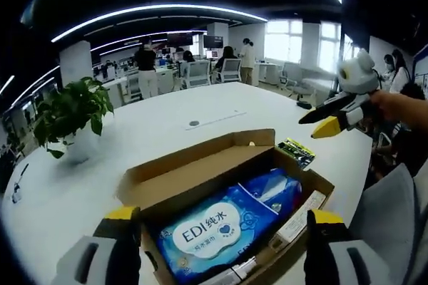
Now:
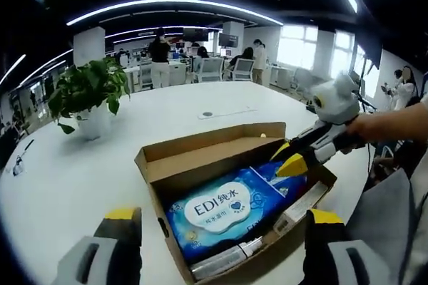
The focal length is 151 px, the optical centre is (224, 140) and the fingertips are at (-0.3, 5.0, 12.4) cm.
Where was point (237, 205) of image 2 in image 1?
[226, 229]
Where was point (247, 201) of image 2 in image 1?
[237, 223]
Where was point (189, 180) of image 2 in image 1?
[176, 203]
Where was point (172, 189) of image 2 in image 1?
[158, 217]
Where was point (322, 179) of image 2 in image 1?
[319, 188]
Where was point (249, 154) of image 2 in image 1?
[236, 170]
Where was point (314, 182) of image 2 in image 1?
[310, 192]
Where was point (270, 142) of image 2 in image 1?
[259, 153]
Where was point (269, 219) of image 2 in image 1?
[261, 241]
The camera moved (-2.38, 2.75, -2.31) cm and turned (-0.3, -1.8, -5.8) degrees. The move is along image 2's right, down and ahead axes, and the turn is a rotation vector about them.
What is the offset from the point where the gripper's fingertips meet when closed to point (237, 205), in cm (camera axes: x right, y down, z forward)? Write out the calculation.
Same point in image 1: (226, 229)
Lens distortion: too large to triangulate
Depth by eye ≈ 21.7 cm
Right of the camera ≈ 2.0 cm
Down from the camera ≈ 10.0 cm
From the fingertips = (right, down, depth) - fingertips = (2.0, 10.0, 21.7) - (-0.3, 5.0, 12.4) = (2.3, 5.0, 9.3) cm
Would closing now pinch that exact spot? no
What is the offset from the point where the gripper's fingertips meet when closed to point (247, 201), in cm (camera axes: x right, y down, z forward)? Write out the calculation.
Same point in image 1: (237, 223)
Lens distortion: too large to triangulate
Depth by eye ≈ 22.3 cm
Right of the camera ≈ 3.7 cm
Down from the camera ≈ 9.6 cm
From the fingertips = (right, down, depth) - fingertips = (3.7, 9.6, 22.3) - (-0.3, 5.0, 12.4) = (4.0, 4.6, 9.9) cm
Would closing now pinch that exact spot? no
